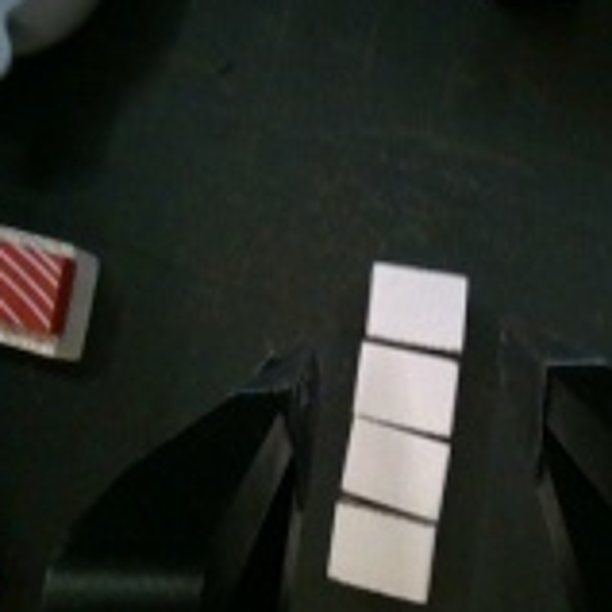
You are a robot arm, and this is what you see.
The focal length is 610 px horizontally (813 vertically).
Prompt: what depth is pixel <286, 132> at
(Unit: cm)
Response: 28.5 centimetres

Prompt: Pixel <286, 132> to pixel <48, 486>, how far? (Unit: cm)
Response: 16.6 centimetres

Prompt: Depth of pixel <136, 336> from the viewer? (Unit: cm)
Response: 29.4 centimetres

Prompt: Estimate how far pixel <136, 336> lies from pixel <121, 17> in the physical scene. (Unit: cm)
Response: 12.1 centimetres

